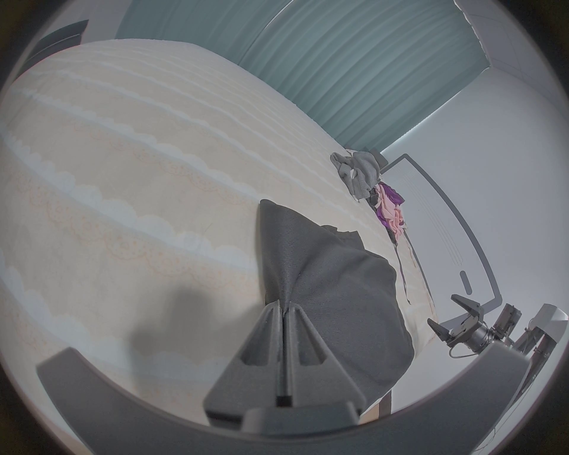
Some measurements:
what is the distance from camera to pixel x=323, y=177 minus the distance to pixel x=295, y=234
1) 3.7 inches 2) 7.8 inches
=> 2
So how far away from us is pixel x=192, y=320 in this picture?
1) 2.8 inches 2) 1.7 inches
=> 1
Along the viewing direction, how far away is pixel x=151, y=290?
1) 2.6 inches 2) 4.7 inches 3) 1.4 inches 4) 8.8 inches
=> 1
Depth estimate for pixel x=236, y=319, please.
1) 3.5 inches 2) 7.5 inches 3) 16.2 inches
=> 1
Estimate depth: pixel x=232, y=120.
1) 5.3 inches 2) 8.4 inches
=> 2
